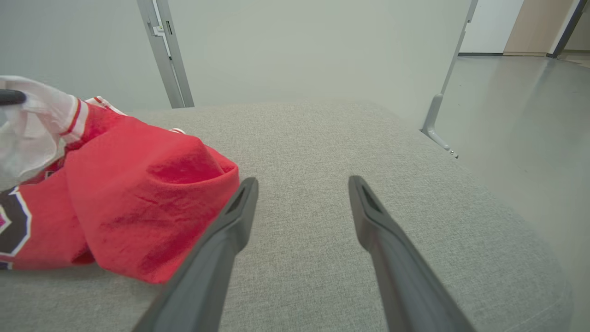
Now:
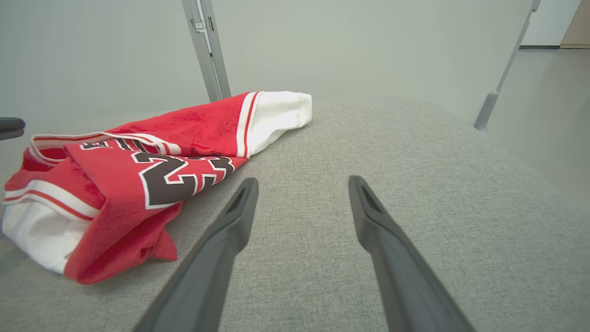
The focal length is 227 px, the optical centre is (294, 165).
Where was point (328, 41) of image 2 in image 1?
[286, 47]
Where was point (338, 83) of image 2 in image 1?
[297, 86]
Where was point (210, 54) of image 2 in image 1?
[169, 58]
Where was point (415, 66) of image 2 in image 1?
[367, 71]
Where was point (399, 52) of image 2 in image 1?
[352, 58]
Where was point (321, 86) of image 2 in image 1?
[282, 90]
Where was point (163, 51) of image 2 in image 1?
[120, 54]
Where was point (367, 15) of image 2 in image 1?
[321, 23]
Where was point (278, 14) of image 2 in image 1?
[237, 20]
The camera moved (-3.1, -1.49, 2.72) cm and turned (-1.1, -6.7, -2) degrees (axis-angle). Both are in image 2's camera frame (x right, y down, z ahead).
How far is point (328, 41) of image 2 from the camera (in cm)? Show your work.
Same point in image 1: (286, 47)
Lens distortion: small
Corrected for the turn = (286, 47) rotated by (1.1, 6.7, 2) degrees = (317, 41)
Shift in x = 317 - 328 = -11 px
Pixels from centre = 317 - 294 = 23 px
Depth = (focal length * move right - pixels from centre * move ahead) / shift = (227 * (-3.1) - 23 * 2.72) / (-11) = (-703.7 - 62.56) / (-11) = -766.26 / (-11) = 69.7 cm
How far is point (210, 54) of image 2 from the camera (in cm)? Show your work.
Same point in image 1: (169, 58)
Lens distortion: small
Corrected for the turn = (169, 58) rotated by (1.1, 6.7, 2) degrees = (204, 55)
Shift in x = 204 - 210 = -6 px, too small to triangulate
Estimated depth ≈ 69.0 cm
